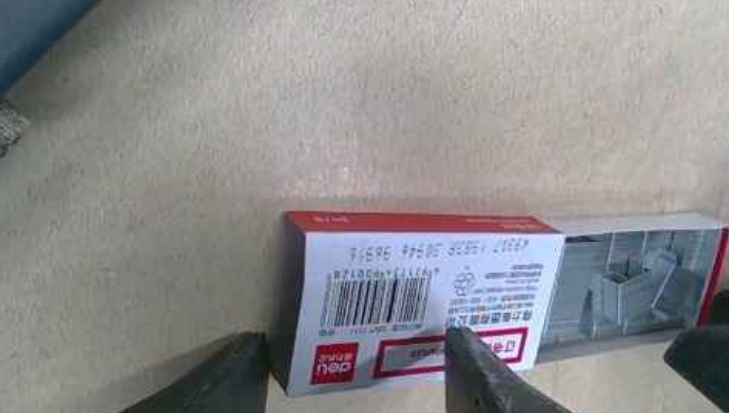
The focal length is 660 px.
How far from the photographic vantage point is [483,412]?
93 mm

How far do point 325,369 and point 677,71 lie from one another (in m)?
0.126

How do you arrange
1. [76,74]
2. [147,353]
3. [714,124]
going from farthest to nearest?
1. [714,124]
2. [147,353]
3. [76,74]

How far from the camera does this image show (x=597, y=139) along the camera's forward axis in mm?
176

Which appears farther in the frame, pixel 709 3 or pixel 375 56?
pixel 709 3

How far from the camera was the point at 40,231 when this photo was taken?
126 millimetres

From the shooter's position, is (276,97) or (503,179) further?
(503,179)

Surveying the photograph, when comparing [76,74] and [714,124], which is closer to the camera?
[76,74]

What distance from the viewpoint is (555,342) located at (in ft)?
0.561

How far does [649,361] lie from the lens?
0.700ft

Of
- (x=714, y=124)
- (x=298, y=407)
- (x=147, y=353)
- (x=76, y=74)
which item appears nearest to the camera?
(x=76, y=74)

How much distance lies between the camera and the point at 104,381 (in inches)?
5.47

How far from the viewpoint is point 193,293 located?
142 mm

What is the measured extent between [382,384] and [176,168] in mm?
65

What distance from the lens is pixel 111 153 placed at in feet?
0.417

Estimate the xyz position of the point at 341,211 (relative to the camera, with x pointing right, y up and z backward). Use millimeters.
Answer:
(-5, -1, -151)

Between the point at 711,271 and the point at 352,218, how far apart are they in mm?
118

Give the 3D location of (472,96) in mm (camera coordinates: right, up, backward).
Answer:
(26, 26, -156)

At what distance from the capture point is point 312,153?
5.66 inches

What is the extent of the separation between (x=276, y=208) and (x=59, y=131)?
0.147 feet

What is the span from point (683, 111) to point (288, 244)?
4.79 inches

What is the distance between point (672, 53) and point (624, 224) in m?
0.048

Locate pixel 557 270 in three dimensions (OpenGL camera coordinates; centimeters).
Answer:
(4.8, -1.6, -16.4)
